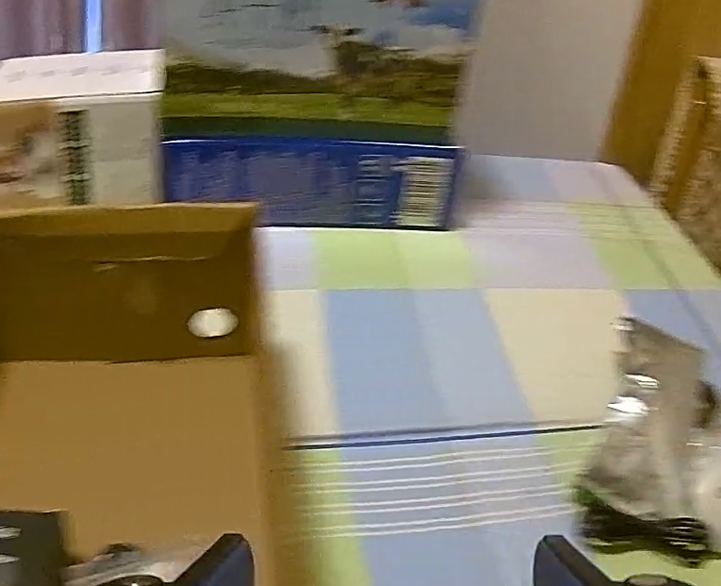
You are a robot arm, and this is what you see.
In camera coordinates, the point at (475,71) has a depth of 145.5 centimeters.
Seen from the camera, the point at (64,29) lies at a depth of 147.5 centimeters.
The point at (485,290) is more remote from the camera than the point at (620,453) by 19.3 centimeters.
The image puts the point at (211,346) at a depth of 51.8 centimeters.
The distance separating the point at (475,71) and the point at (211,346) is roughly 112.8 centimeters.
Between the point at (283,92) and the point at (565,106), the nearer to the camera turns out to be the point at (283,92).
